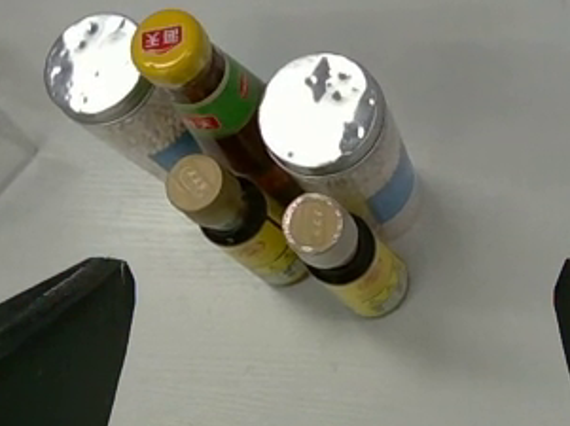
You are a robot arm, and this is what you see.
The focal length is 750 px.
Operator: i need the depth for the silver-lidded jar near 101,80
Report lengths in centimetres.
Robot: 36.9 centimetres
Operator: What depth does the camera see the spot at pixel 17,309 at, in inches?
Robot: 4.5 inches
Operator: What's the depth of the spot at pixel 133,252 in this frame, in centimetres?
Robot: 50.4 centimetres
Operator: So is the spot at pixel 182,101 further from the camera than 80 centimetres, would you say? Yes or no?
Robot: no
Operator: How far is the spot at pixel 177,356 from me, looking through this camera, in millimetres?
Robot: 476 millimetres
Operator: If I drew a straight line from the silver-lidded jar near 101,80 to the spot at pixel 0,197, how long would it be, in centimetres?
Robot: 21.6 centimetres
